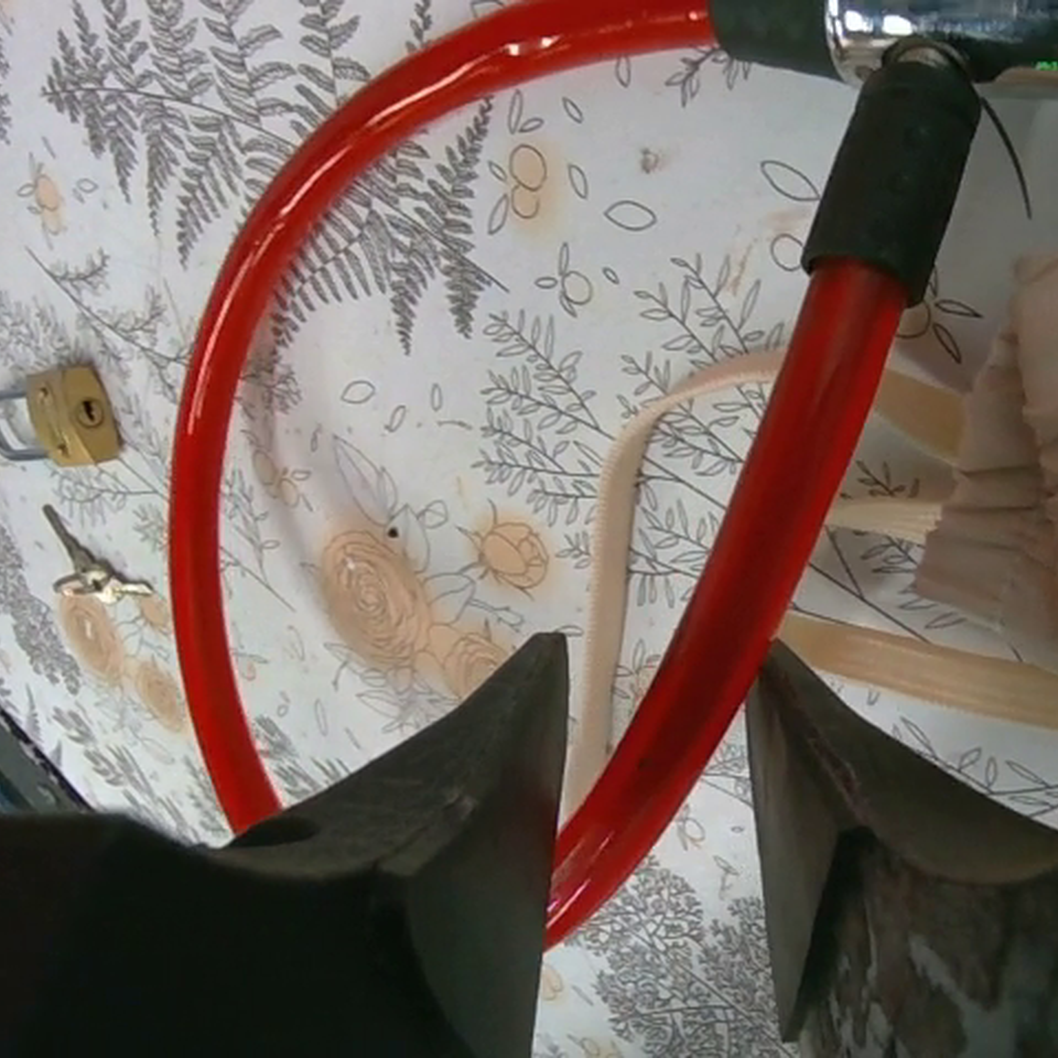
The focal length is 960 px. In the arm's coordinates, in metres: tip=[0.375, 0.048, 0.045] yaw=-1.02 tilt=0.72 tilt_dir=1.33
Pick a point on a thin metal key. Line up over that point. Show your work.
Thin metal key: pixel (98, 583)
Spot straight below the gripper: (774, 564)
Offset right in the image ≈ -0.257 m
Offset up in the image ≈ -0.064 m
Image right, in the arm's axes = (cos(yaw), sin(yaw)) = (cos(-1.02), sin(-1.02)) = (0.523, -0.852)
Image up, in the arm's axes = (-sin(yaw), cos(yaw)) = (0.852, 0.523)
Move = offset right × image right + offset up × image up = -0.257 × (0.523, -0.852) + (-0.064) × (0.852, 0.523) = (-0.189, 0.185) m
Target = tip + move = (0.375, 0.048) + (-0.189, 0.185) = (0.186, 0.233) m
Distance to move = √((-0.189)² + 0.185²) = 0.264 m
Lined up already (within 0.02 m)? 0.264 ≥ 0.02, so no
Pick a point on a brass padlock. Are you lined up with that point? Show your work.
Brass padlock: pixel (65, 395)
Spot straight below the gripper: (774, 564)
Offset right in the image ≈ -0.228 m
Offset up in the image ≈ 0.009 m
Image right, in the arm's axes = (cos(yaw), sin(yaw)) = (cos(-1.02), sin(-1.02)) = (0.523, -0.852)
Image up, in the arm's axes = (-sin(yaw), cos(yaw)) = (0.852, 0.523)
Move = offset right × image right + offset up × image up = -0.228 × (0.523, -0.852) + 0.009 × (0.852, 0.523) = (-0.112, 0.199) m
Target = tip + move = (0.375, 0.048) + (-0.112, 0.199) = (0.263, 0.247) m
Distance to move = √((-0.112)² + 0.199²) = 0.228 m
Lined up (within 0.02 m)? 0.228 ≥ 0.02, so no
